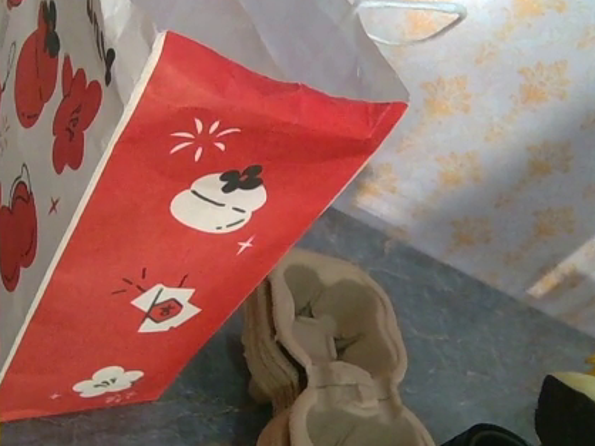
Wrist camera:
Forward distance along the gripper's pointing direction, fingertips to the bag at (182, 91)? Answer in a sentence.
Ignoring sideways offset, the bag at (182, 91) is ahead of the fingertips along the gripper's axis by 9.5 centimeters.
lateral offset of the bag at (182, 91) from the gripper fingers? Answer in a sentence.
Relative to the jaws, the side-to-side position of the bag at (182, 91) is 2.6 centimeters to the left.
